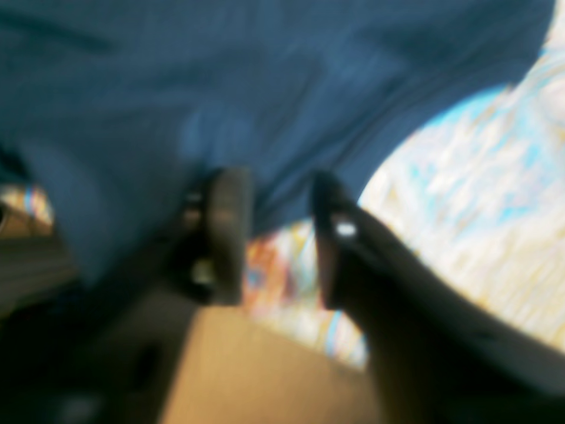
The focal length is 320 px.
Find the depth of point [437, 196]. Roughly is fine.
about 22 cm

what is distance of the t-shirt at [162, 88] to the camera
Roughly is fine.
about 20 cm

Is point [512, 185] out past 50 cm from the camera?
no

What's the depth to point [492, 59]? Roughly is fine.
about 20 cm

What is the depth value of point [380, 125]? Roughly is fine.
about 20 cm

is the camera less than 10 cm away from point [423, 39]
no

